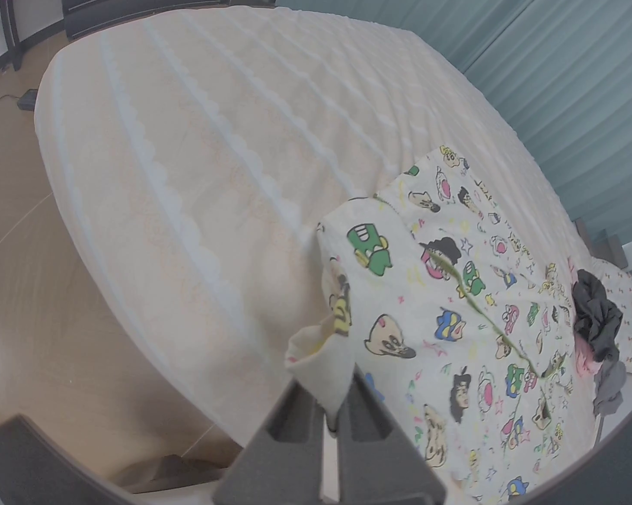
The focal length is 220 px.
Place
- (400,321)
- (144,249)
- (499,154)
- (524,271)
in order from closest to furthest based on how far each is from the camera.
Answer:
(144,249)
(400,321)
(524,271)
(499,154)

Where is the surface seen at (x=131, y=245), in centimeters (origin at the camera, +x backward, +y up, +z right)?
(-14.0, 0.3, -13.7)

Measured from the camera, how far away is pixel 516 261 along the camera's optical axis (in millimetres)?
316

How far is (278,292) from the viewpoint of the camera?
16.1 centimetres

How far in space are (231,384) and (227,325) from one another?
4.2 cm

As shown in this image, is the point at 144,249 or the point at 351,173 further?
the point at 351,173

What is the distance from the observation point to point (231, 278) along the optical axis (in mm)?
154

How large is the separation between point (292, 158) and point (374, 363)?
0.635ft

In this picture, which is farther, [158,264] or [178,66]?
[178,66]

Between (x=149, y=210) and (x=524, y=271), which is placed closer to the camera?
(x=149, y=210)

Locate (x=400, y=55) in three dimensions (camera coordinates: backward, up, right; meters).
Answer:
(-0.487, 0.578, 0.244)

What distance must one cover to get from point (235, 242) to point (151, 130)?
137 mm

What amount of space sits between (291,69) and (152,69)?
0.189 meters

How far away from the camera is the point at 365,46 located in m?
0.421

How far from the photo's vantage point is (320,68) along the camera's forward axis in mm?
295

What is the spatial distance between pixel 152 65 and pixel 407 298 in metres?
0.390

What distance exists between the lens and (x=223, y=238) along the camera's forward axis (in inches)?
6.31

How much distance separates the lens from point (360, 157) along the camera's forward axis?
0.243 metres

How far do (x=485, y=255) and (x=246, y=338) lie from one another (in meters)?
0.322

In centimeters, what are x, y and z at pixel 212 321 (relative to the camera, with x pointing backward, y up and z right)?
(-14.4, -4.7, -7.1)

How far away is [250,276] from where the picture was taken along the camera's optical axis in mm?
158

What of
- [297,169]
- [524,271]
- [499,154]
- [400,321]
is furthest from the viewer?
[499,154]

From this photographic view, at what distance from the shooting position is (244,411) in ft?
0.454
